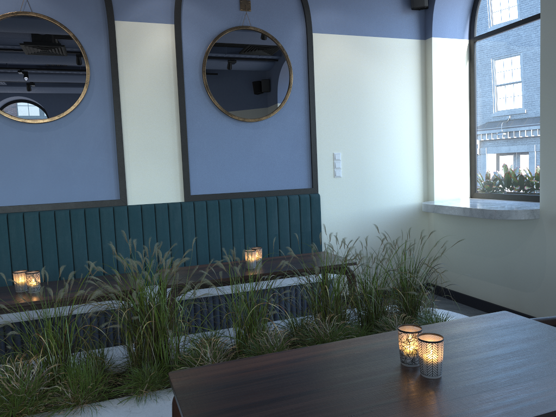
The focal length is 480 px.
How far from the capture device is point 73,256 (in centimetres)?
391

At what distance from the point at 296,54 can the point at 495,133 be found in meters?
2.17

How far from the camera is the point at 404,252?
2569mm

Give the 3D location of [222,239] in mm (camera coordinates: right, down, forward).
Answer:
(-500, 281, 4329)

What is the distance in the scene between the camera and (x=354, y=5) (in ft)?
15.5

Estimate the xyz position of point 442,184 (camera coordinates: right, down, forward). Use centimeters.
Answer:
(174, -26, 510)

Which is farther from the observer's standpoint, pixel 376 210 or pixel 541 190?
pixel 376 210

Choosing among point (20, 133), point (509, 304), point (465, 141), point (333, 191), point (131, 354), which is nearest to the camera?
point (131, 354)

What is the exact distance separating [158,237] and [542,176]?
3179mm

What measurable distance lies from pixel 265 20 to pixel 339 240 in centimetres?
221

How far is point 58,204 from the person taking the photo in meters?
3.89

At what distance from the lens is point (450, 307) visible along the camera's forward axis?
4.67 meters

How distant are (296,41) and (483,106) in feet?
6.81

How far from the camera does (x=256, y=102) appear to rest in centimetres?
442

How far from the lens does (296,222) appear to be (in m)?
4.57

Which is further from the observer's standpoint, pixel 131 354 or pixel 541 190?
pixel 541 190

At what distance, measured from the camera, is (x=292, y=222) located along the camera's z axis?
455 centimetres

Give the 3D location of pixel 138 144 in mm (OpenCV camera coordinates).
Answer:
(-1191, -543, 4101)

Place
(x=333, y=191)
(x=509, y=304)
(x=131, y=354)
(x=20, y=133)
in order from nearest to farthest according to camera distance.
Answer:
(x=131, y=354) < (x=20, y=133) < (x=509, y=304) < (x=333, y=191)

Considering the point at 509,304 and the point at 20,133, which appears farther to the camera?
the point at 509,304

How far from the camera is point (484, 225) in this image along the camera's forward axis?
443cm

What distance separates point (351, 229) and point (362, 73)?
61.7 inches

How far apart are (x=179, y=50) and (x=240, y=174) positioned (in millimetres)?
1200
